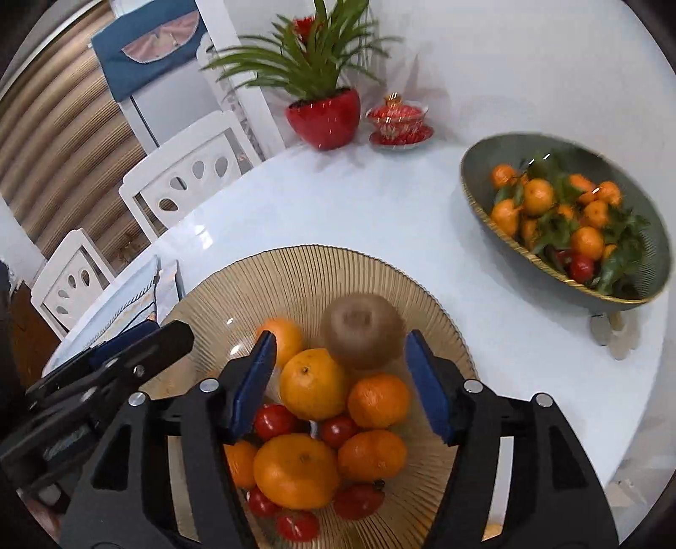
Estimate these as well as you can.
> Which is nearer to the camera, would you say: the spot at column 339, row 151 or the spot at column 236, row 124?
The spot at column 339, row 151
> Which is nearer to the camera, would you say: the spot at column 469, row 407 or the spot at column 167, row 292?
The spot at column 469, row 407
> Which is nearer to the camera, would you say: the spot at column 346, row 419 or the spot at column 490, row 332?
The spot at column 346, row 419
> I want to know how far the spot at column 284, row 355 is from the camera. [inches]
7.8 in
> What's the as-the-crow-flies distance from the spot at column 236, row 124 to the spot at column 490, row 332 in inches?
27.6 in
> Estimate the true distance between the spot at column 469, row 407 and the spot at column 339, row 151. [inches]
20.4 in
